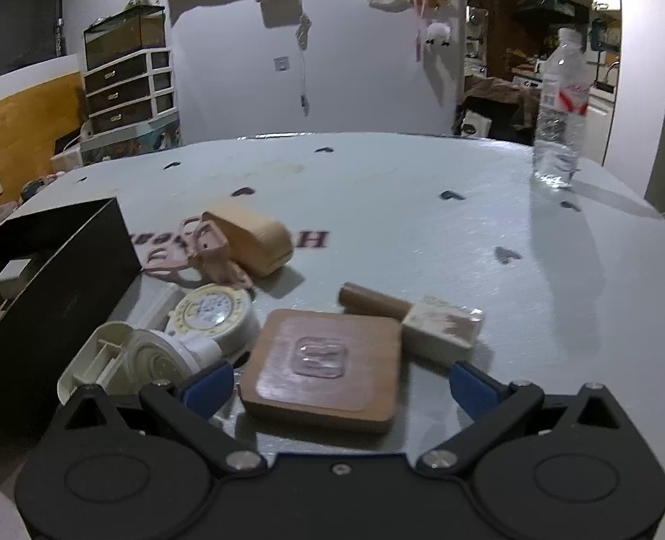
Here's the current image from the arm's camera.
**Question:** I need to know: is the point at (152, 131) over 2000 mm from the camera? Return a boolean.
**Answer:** false

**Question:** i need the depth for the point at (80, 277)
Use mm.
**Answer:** 180 mm

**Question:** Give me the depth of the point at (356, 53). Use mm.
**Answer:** 1043 mm

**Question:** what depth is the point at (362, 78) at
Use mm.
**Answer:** 1098 mm

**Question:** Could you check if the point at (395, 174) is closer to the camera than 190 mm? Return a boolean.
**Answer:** false

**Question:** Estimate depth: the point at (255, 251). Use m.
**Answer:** 0.225 m

